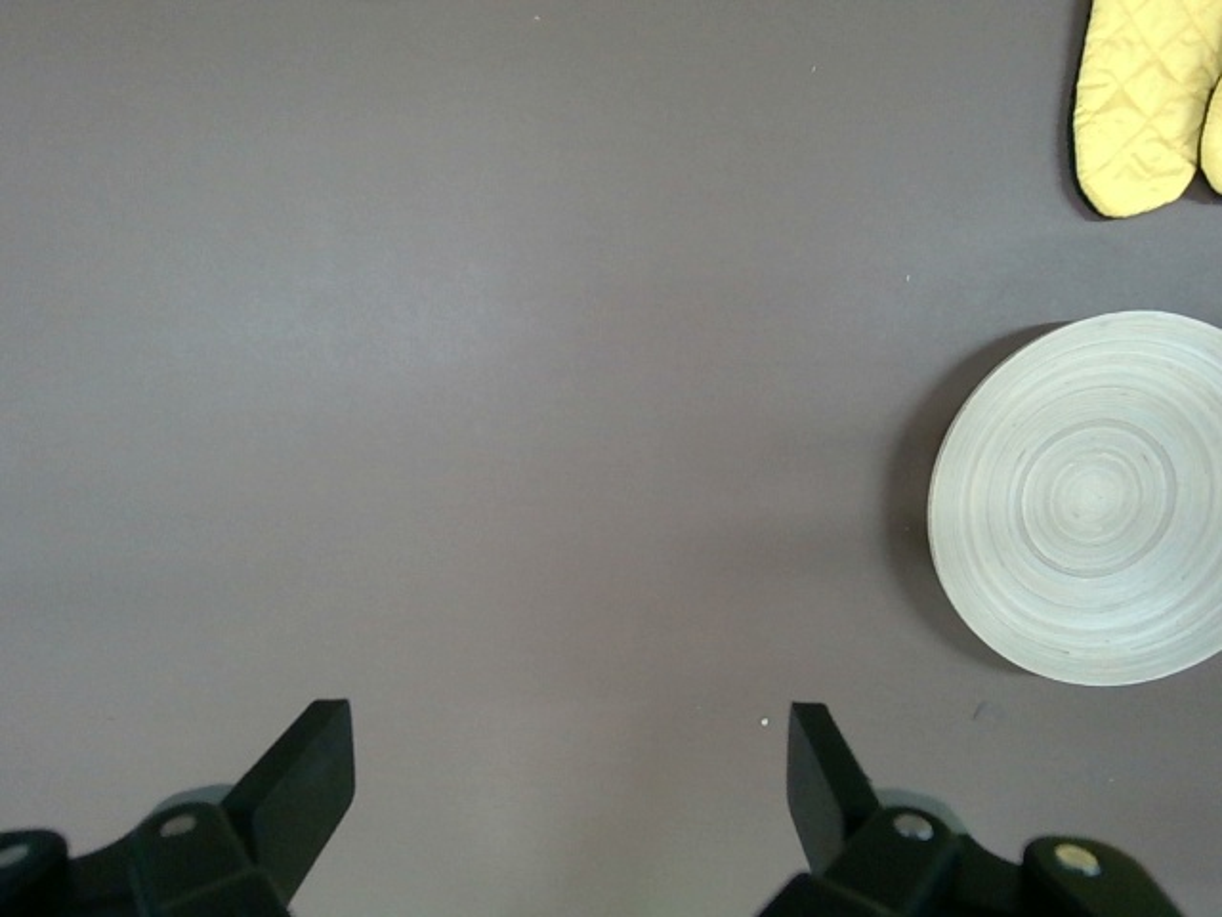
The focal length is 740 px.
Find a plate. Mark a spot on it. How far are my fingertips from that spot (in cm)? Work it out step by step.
Where the fingertips would meet: pixel (570, 746), depth: about 16.4 cm
Plate: pixel (1075, 491), depth: about 60.0 cm
Forward = object depth - fingertip depth = 60.0 - 16.4 = 43.6 cm
Right of the fingertips: about 38.5 cm
Down from the fingertips: about -4.2 cm
Straight-line distance = sqrt(forward^2 + right^2 + down^2) = sqrt(43.6^2 + 38.5^2 + (-4.2)^2) = 58.3 cm
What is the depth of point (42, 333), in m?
0.602
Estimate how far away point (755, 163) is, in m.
0.582
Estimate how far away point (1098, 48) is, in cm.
55.5
